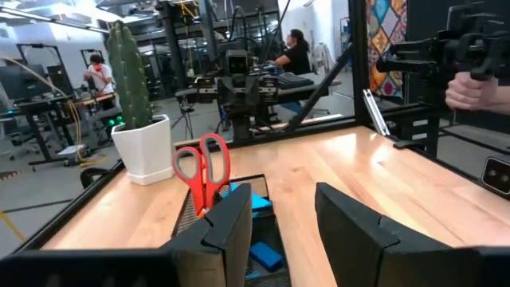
Is the scissors to your left, gripper-wise?
(A) Yes
(B) No
A
How far away along the pointing direction is the scissors from the gripper fingertips?
(A) 14.8 inches
(B) 7.4 inches
B
Does the TCP fall short of the blue eraser @ 264,255 after 4.6 inches along its heading?
(A) No
(B) Yes
B
